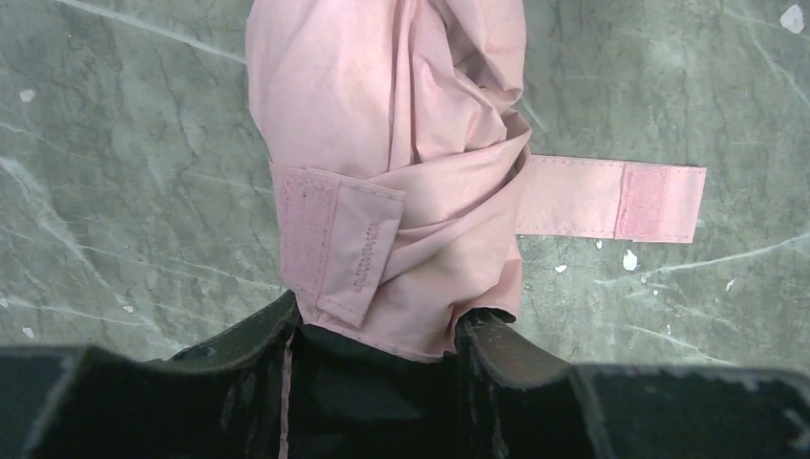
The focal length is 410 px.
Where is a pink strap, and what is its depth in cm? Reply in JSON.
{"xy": [591, 198], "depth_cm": 15.8}
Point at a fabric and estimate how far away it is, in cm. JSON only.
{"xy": [386, 78], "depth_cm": 9.1}
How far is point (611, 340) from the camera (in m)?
0.171
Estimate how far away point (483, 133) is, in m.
0.096
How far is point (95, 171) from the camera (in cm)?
14.2
